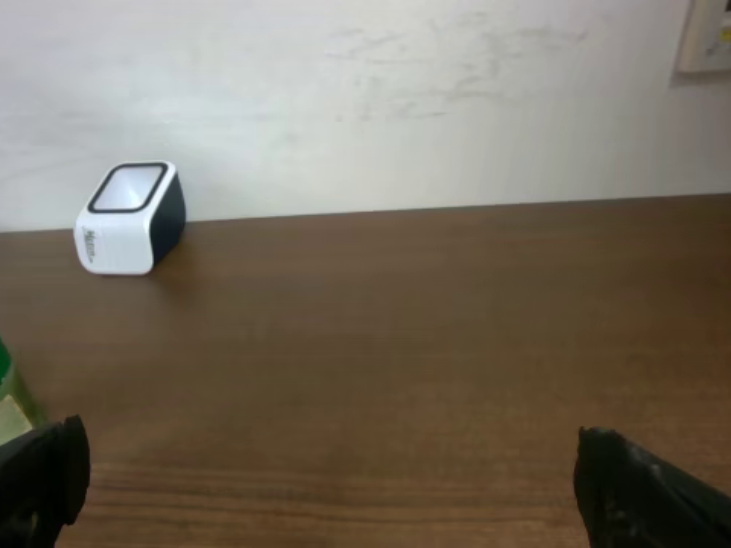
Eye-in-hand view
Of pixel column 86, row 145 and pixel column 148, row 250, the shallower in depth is pixel column 148, row 250.
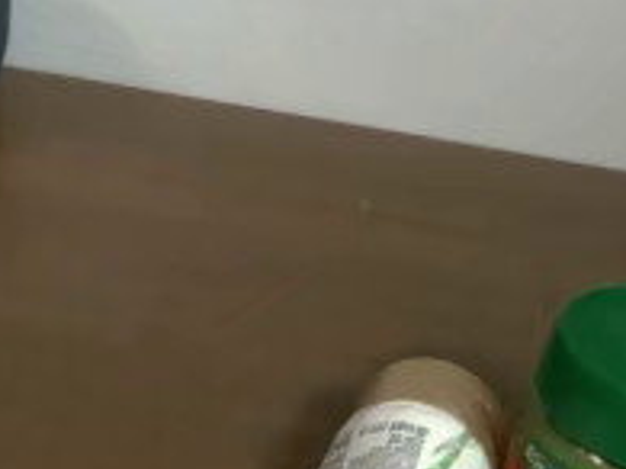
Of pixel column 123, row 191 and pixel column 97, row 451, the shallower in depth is pixel column 97, row 451.
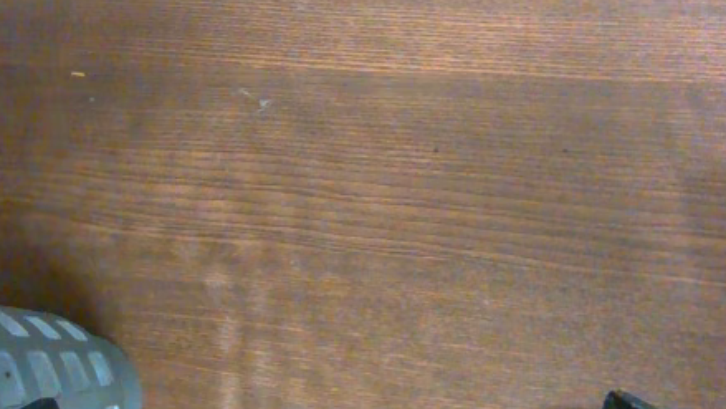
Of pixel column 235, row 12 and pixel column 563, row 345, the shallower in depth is pixel column 563, row 345.
